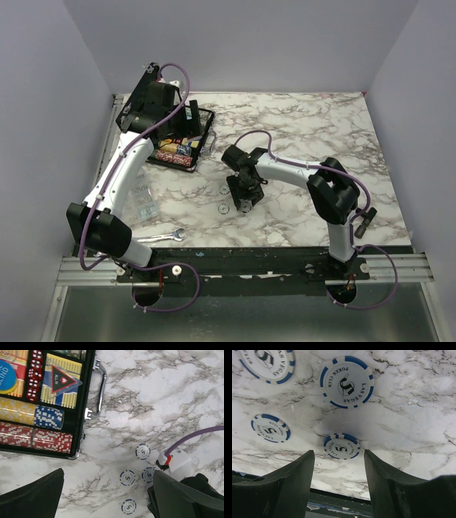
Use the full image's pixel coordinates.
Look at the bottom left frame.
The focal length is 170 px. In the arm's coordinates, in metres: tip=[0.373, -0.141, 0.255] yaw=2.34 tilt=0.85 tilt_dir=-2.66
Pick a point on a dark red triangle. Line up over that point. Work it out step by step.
Dark red triangle: at (63, 380)
Where the gripper would land: (80, 454)
Gap right in the image ≈ -0.033 m
Gap up in the image ≈ 0.145 m
Image right, in the arm's axes = (cos(yaw), sin(yaw)) = (cos(2.34), sin(2.34)) = (-0.696, 0.718)
Image up, in the arm's axes = (-sin(yaw), cos(yaw)) = (-0.718, -0.696)
Move = gap right × image right + gap up × image up = -0.033 × (-0.696, 0.718) + 0.145 × (-0.718, -0.696) = (-0.081, -0.125) m
Goal = tip + move = (0.373, -0.141) + (-0.081, -0.125) = (0.292, -0.266) m
Distance to move = √((-0.081)² + (-0.125)²) = 0.149 m
Already lined up (within 0.02 m)? 0.149 ≥ 0.02, so no
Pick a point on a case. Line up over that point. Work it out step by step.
Case: at (86, 388)
Where the gripper would land: (80, 454)
Gap right in the image ≈ 0.011 m
Gap up in the image ≈ 0.135 m
Image right, in the arm's axes = (cos(yaw), sin(yaw)) = (cos(2.34), sin(2.34)) = (-0.696, 0.718)
Image up, in the arm's axes = (-sin(yaw), cos(yaw)) = (-0.718, -0.696)
Move = gap right × image right + gap up × image up = 0.011 × (-0.696, 0.718) + 0.135 × (-0.718, -0.696) = (-0.105, -0.086) m
Goal = tip + move = (0.373, -0.141) + (-0.105, -0.086) = (0.268, -0.227) m
Distance to move = √((-0.105)² + (-0.086)²) = 0.136 m
Already lined up (within 0.02 m)? 0.136 ≥ 0.02, so no
